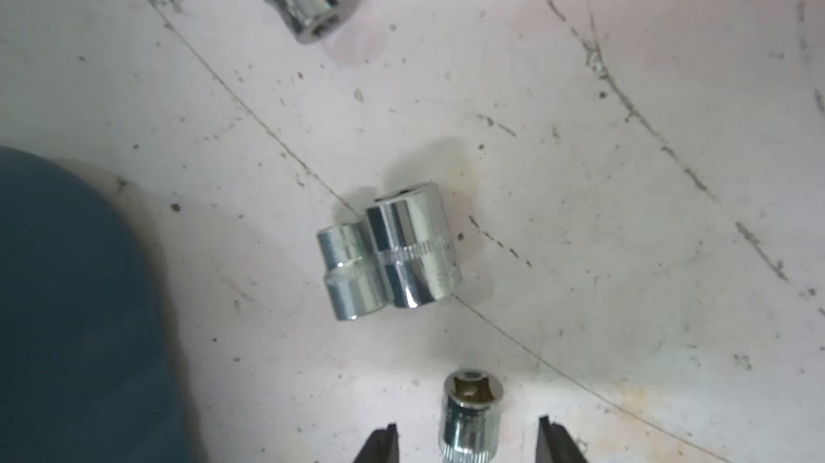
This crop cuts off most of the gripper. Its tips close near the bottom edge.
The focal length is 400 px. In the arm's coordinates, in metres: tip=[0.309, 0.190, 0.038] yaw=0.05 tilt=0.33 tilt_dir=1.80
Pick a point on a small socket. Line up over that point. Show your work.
Small socket: at (463, 441)
Going straight down, the gripper lands at: (467, 422)
Gap right in the picture ~ -0.001 m
Gap up in the picture ~ -0.005 m
Picture right, in the arm's axes = (cos(yaw), sin(yaw)) = (cos(0.05), sin(0.05)) = (0.999, 0.050)
Picture up, in the arm's axes = (-sin(yaw), cos(yaw)) = (-0.050, 0.999)
Move = gap right * picture right + gap up * picture up = -0.001 * (0.999, 0.050) + (-0.005) * (-0.050, 0.999) = (-0.001, -0.005) m
Target = tip + move = (0.309, 0.190) + (-0.001, -0.005) = (0.308, 0.185) m
Distance to move = sqrt((-0.001)**2 + (-0.005)**2) = 0.005 m
Lined up before moving (within 0.02 m)? 0.005 < 0.02, so yes
